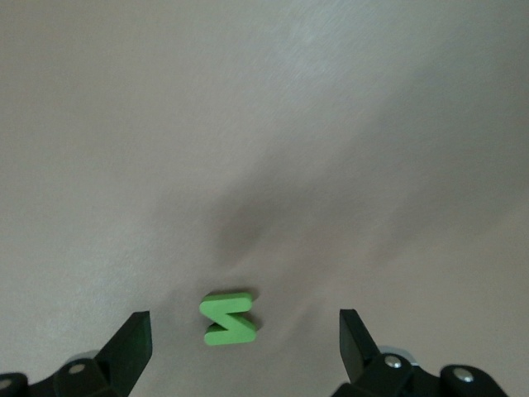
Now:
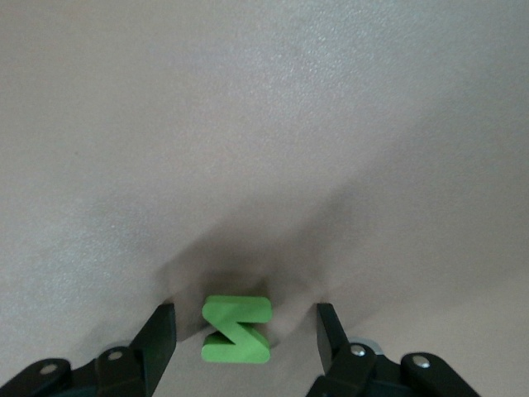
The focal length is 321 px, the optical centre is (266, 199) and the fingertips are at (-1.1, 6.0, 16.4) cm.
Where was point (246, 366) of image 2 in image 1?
[238, 345]
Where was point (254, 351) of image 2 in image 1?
[242, 333]
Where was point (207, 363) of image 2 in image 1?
[209, 346]
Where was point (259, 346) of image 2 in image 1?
[246, 329]
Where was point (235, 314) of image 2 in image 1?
[224, 308]
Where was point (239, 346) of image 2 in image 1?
[231, 331]
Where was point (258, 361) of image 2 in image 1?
[246, 341]
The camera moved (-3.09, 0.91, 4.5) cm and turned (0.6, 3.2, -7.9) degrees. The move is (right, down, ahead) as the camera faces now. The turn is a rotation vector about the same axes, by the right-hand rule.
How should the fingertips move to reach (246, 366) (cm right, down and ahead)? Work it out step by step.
Same point in image 1: (238, 345)
Lens distortion: small
Corrected for the turn = (238, 345) rotated by (-0.6, -3.2, 7.9) degrees = (199, 344)
Shift in x = 199 - 246 = -47 px
Pixels from centre = 199 - 266 = -67 px
Depth = (focal length * move right - pixels from centre * move ahead) / shift = (321 * (-3.09) - (-67) * 4.5) / (-47) = (-991.89 - (-301.5)) / (-47) = -690.39 / (-47) = 14.7 cm
Right of the camera = (x - centre x) * depth / focal length = (246 - 266) * 14.7 / 321 = -0.9 cm
Down from the camera = (y - centre y) * depth / focal length = (366 - 199) * 14.7 / 321 = 7.6 cm
Offset = (right, down, depth) - fingertips = (-0.9, 7.6, 14.7) - (-1.1, 6.0, 16.4) = (0.2, 1.6, -1.7) cm
Between the fingers? maybe
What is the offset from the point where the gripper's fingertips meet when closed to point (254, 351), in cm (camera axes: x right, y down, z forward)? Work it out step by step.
Same point in image 1: (242, 333)
Lens distortion: small
Corrected for the turn = (242, 333) rotated by (-0.6, -3.2, 7.9) degrees = (205, 332)
Shift in x = 205 - 254 = -49 px
Pixels from centre = 205 - 266 = -61 px
Depth = (focal length * move right - pixels from centre * move ahead) / shift = (321 * (-3.09) - (-61) * 4.5) / (-49) = (-991.89 - (-274.5)) / (-49) = -717.39 / (-49) = 14.6 cm
Right of the camera = (x - centre x) * depth / focal length = (254 - 266) * 14.6 / 321 = -0.5 cm
Down from the camera = (y - centre y) * depth / focal length = (351 - 199) * 14.6 / 321 = 6.9 cm
Offset = (right, down, depth) - fingertips = (-0.5, 6.9, 14.6) - (-1.1, 6.0, 16.4) = (0.6, 0.9, -1.8) cm
Between the fingers? yes
